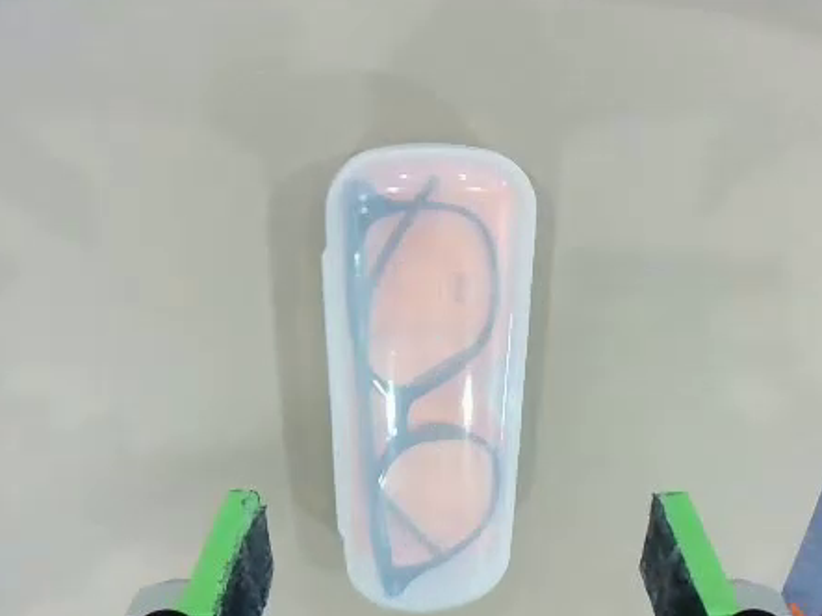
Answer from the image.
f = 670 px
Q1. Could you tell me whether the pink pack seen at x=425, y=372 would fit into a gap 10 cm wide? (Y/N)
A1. Y

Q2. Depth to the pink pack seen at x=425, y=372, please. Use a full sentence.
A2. The pink pack seen at x=425, y=372 has a depth from the camera of 22.8 cm.

